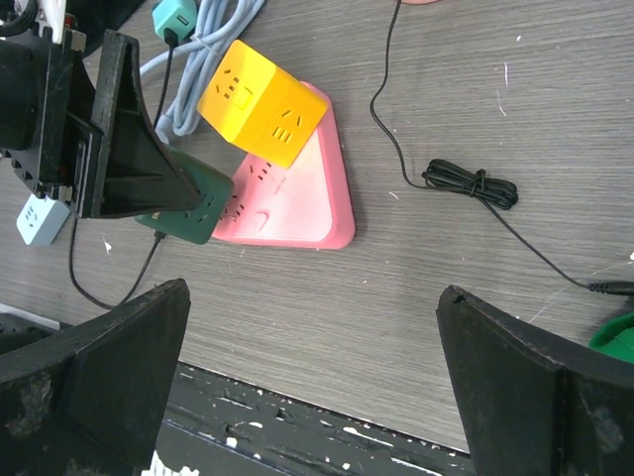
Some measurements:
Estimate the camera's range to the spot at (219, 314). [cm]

40.2

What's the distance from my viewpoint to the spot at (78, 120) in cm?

22.9

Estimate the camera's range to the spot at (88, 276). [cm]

49.6

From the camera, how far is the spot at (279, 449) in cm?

36.3

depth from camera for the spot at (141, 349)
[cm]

11.2

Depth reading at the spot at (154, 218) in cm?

29.6

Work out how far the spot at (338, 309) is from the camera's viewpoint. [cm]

34.5

